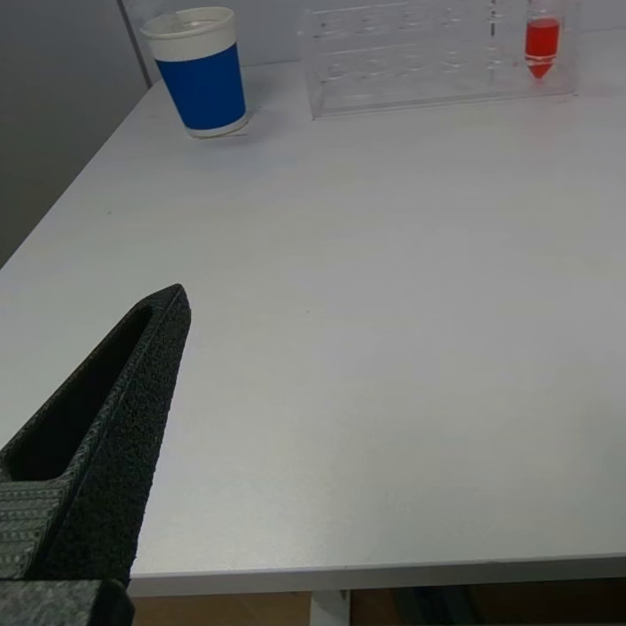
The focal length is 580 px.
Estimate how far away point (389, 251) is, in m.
0.356
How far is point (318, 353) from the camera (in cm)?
29.8
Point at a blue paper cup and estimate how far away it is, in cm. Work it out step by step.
Position in the image: (190, 34)
Edge pixels: (163, 78), (239, 67)
Span in the image = √((239 - 163)² + (78 - 67)²) = 77 px
Real span ≈ 6.4 cm
Distance from the camera = focal length × real span / span in the image = 580 × 6.4 / 77 = 48.2 cm
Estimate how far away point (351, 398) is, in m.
0.273
